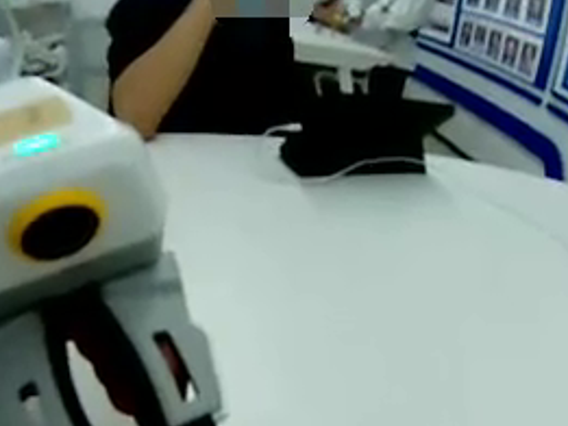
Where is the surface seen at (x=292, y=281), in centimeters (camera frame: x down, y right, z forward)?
(5.8, 0.8, 38.8)

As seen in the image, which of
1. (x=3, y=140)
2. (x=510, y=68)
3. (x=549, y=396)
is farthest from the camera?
(x=510, y=68)

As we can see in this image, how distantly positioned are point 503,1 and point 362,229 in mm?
3239

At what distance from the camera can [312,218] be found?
19.53 inches

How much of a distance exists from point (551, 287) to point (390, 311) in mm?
245

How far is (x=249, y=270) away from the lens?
1.287ft

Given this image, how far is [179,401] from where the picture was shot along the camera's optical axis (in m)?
0.139

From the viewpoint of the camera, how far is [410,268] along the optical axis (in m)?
0.441

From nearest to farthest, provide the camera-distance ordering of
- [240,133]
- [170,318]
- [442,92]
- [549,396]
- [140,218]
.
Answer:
[140,218] < [170,318] < [549,396] < [240,133] < [442,92]

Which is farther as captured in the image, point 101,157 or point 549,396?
point 549,396

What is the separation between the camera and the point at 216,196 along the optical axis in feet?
1.653

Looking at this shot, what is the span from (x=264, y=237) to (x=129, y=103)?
1.046 feet

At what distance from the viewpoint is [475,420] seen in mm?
283

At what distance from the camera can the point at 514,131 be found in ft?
9.428

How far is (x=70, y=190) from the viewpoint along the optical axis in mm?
106

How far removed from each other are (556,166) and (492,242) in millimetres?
2459

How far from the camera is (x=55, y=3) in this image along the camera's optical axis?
369.5 cm

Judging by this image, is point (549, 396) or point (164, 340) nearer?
point (164, 340)

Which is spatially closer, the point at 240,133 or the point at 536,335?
the point at 536,335

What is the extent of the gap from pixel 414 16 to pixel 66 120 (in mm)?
2540

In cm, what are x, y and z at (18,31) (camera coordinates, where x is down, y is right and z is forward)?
(-113.2, -144.2, 217.9)

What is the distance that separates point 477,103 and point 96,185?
3.638 meters

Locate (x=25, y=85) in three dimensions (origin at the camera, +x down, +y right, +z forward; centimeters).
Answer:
(-4.3, -7.7, 12.1)
